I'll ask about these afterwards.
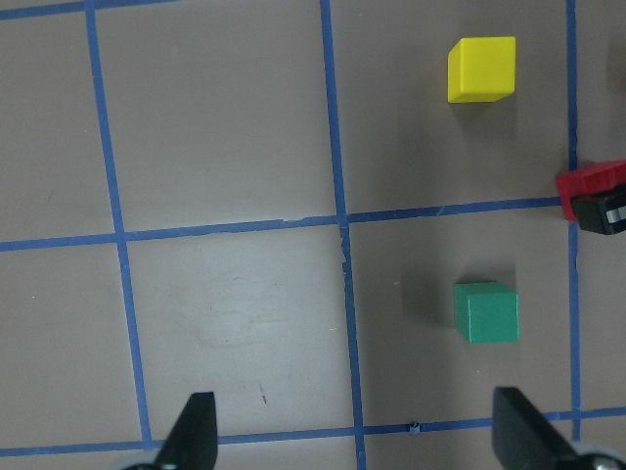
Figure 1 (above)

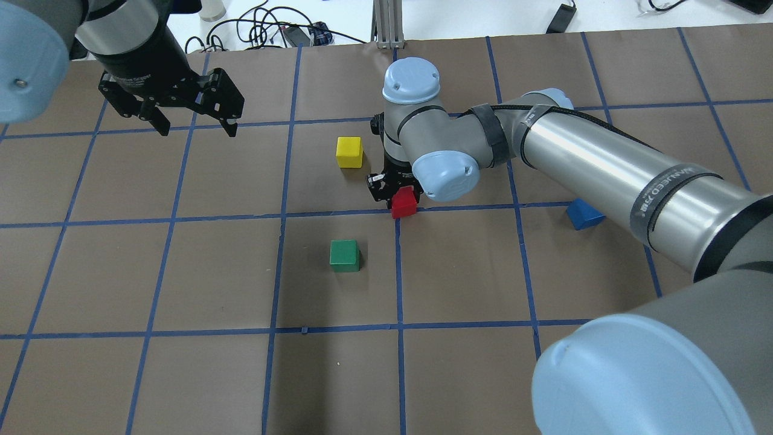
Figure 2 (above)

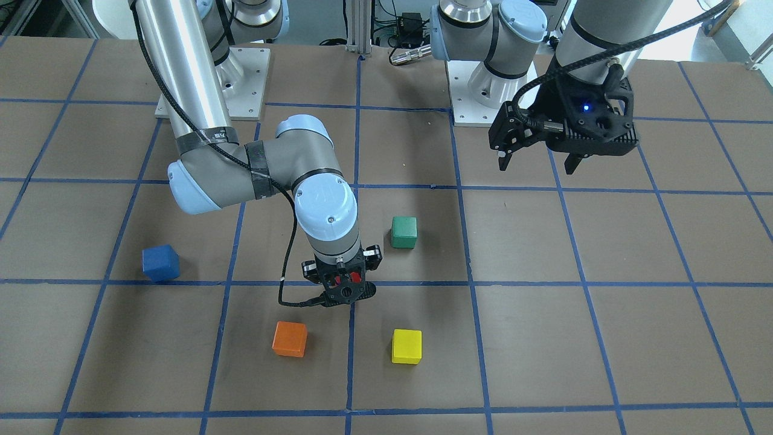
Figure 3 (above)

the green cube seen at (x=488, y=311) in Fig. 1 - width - 63 mm
